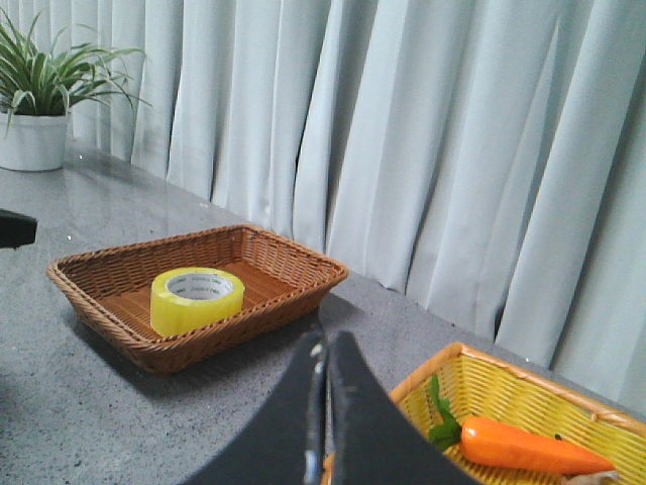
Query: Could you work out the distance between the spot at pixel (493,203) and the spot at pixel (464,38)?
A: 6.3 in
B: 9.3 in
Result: B
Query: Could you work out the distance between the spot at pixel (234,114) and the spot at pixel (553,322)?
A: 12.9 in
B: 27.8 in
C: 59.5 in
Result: B
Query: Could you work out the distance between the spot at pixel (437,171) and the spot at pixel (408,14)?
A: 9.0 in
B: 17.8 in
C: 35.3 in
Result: A
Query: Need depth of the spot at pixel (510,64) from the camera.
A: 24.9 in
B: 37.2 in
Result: A
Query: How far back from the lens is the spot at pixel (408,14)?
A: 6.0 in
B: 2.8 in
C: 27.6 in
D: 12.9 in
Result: C
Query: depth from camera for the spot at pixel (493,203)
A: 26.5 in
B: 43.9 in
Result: A
